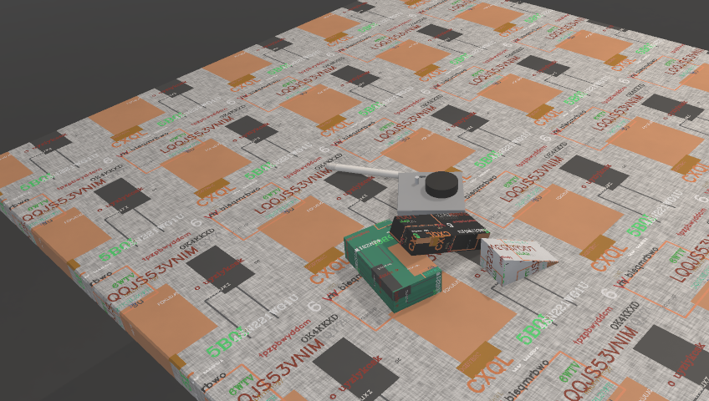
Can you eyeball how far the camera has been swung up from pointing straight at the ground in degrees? 53 degrees
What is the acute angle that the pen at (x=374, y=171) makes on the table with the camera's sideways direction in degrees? 17 degrees
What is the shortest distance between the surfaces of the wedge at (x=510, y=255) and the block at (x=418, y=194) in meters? 0.063 m
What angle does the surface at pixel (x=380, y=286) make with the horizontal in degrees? 89 degrees
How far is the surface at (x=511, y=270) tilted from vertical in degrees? 0 degrees
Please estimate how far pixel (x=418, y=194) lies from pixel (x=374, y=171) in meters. 0.093 m
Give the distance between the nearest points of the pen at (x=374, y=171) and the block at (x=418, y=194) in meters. 0.011 m
